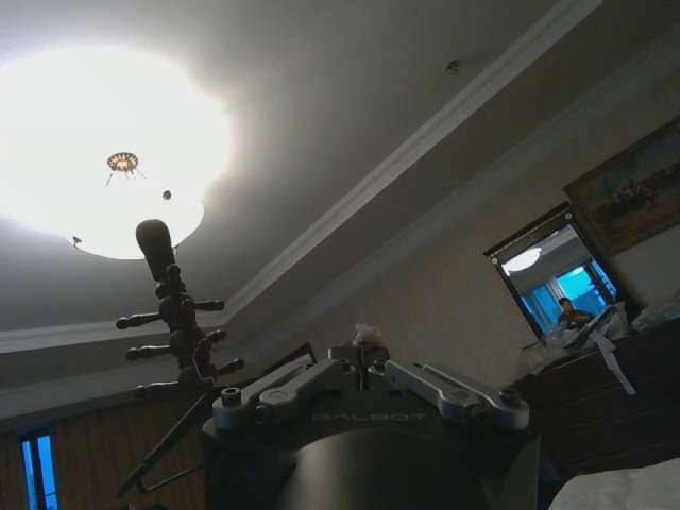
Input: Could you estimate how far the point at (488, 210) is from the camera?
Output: 3.58 meters
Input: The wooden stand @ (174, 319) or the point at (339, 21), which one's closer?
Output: the wooden stand @ (174, 319)
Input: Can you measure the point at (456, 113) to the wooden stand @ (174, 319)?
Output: 2.37 meters
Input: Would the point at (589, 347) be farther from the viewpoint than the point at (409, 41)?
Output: yes
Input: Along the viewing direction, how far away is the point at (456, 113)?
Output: 2.72 meters
